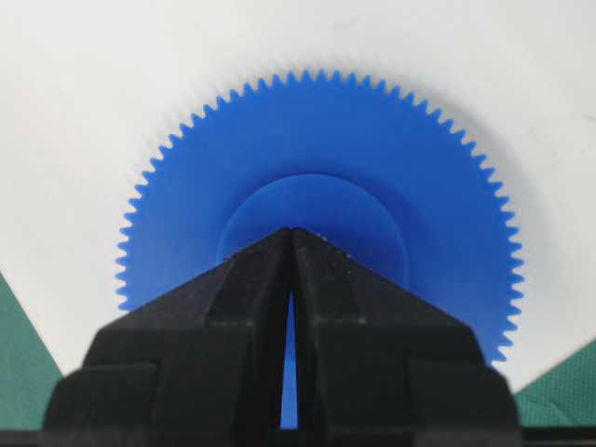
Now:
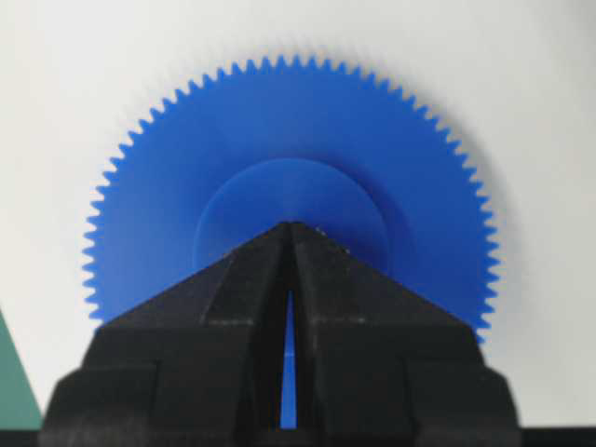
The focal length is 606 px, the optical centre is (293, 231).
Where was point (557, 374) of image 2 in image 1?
out of view
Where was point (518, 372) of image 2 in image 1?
out of view
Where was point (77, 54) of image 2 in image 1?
out of view
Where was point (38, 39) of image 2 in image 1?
out of view
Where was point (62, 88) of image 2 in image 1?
out of view
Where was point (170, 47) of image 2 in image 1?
out of view
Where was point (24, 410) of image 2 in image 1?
out of view
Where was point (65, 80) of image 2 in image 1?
out of view
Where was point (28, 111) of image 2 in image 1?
out of view
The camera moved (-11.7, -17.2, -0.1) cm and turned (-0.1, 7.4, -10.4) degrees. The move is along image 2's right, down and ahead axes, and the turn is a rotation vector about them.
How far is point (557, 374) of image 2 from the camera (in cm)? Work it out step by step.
In image 1: out of view, so can't triangulate
Estimated depth ≈ 20.4 cm
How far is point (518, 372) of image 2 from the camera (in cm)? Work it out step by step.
In image 1: out of view, so can't triangulate
Estimated depth ≈ 20.3 cm
